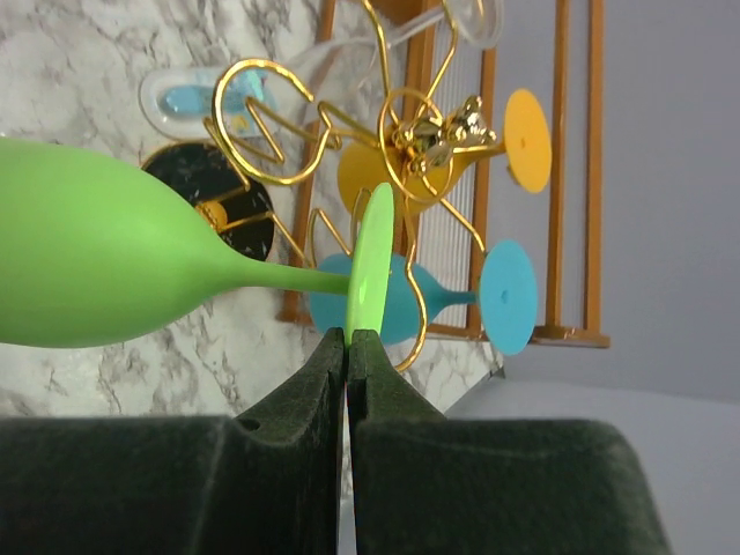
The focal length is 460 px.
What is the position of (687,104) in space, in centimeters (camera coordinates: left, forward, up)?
(-41.1, 58.7, 22.8)

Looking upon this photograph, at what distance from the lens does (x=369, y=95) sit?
2.140 ft

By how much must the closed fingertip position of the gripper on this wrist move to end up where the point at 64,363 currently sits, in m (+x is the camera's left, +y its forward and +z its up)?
(0.252, 0.229, -0.052)

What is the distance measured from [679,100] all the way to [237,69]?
25.22 inches

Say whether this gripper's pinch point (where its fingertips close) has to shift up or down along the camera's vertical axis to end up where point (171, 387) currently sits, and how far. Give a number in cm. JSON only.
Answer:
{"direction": "down", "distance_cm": 8.7}

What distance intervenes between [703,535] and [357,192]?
1.653 feet

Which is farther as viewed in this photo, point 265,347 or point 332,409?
point 265,347

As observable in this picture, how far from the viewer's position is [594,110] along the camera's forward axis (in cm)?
47.6

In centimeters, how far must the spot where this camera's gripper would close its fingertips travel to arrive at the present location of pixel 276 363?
39.7

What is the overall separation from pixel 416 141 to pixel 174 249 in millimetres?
148

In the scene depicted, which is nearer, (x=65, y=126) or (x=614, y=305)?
(x=65, y=126)

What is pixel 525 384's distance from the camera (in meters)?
0.861

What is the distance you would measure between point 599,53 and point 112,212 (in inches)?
20.77

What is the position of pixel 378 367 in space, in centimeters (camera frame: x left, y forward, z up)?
(-0.2, 10.6, -2.0)

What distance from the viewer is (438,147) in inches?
9.57

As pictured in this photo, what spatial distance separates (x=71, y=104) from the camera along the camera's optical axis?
1.280 ft

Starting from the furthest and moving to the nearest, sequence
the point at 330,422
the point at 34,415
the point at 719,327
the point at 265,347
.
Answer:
1. the point at 719,327
2. the point at 265,347
3. the point at 34,415
4. the point at 330,422

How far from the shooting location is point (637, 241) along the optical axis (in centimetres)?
67.4

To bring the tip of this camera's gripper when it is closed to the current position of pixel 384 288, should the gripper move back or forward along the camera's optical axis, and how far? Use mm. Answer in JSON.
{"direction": "forward", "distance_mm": 34}

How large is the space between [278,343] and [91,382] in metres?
0.192

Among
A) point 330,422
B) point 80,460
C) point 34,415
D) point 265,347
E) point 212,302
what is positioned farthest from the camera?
point 265,347

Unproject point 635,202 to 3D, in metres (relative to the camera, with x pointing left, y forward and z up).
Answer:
(-0.386, 0.661, 0.112)

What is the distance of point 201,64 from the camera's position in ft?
1.563

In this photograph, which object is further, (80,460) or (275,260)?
(275,260)

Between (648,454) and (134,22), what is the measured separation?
78.5cm

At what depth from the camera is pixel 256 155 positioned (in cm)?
51.1

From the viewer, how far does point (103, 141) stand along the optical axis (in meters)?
0.406
